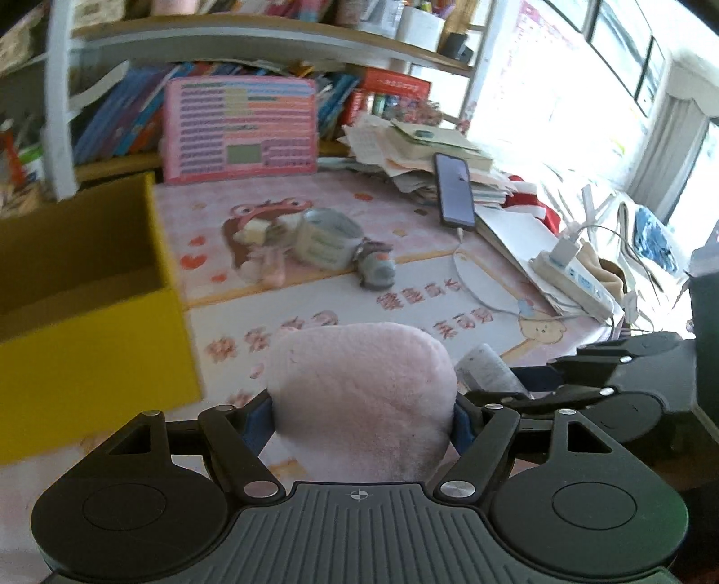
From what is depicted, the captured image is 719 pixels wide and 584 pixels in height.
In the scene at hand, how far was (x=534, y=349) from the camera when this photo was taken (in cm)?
39.0

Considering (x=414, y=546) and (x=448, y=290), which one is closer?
(x=414, y=546)

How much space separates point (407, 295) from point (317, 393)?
31.0cm

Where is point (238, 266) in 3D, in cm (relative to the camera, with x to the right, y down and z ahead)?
(-14.9, -5.4, 38.8)

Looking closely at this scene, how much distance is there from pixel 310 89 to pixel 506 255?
20.69 inches

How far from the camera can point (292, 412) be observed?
11.9cm

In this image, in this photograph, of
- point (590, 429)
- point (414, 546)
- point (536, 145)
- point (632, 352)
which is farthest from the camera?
point (536, 145)

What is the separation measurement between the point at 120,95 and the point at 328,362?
0.710 meters

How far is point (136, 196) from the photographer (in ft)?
0.957

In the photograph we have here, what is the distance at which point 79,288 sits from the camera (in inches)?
11.74

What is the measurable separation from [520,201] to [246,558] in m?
1.153

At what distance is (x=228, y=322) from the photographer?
0.318 meters

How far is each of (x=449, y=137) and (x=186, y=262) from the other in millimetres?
613

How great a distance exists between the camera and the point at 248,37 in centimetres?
57.4

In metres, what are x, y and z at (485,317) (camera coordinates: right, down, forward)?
(0.162, 0.010, 0.416)

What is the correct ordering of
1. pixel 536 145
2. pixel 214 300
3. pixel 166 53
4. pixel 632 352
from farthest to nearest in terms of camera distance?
1. pixel 536 145
2. pixel 166 53
3. pixel 214 300
4. pixel 632 352

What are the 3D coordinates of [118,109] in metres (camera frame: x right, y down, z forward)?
(-0.484, -0.401, 0.444)

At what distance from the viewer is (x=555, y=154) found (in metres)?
1.463

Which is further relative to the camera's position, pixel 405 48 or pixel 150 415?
pixel 405 48

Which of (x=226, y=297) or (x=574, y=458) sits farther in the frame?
(x=226, y=297)

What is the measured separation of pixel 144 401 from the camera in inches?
8.26

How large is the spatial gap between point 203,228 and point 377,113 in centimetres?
61.8

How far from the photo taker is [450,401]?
11.6 cm
